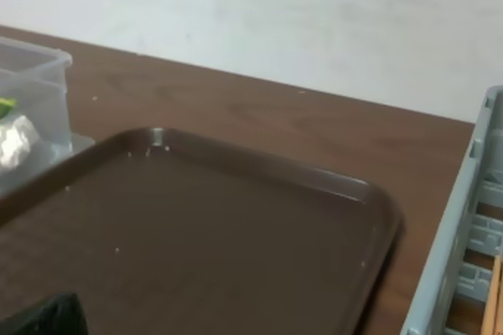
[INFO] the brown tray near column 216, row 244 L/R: Left.
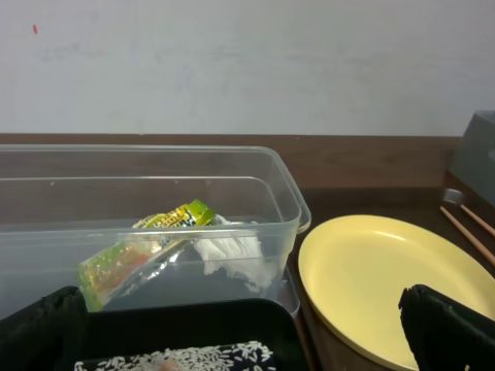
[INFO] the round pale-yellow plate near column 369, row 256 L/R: Right.
